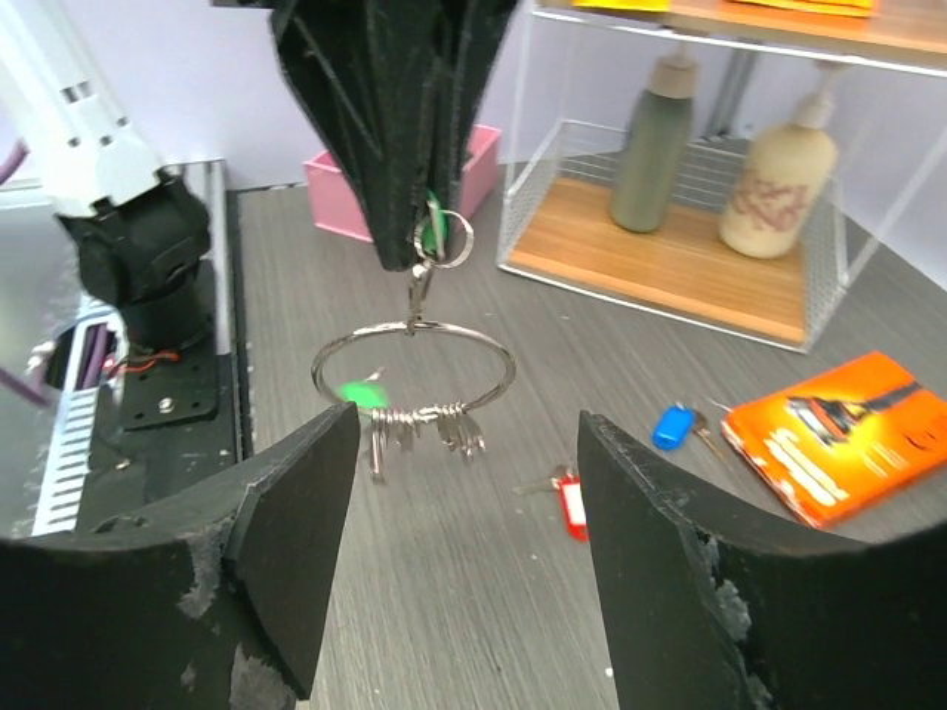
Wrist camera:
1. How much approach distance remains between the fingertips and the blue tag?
16.8 cm
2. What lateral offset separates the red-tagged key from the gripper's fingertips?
right: 6.9 cm
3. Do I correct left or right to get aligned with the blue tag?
right
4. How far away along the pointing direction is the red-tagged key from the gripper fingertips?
8.0 cm
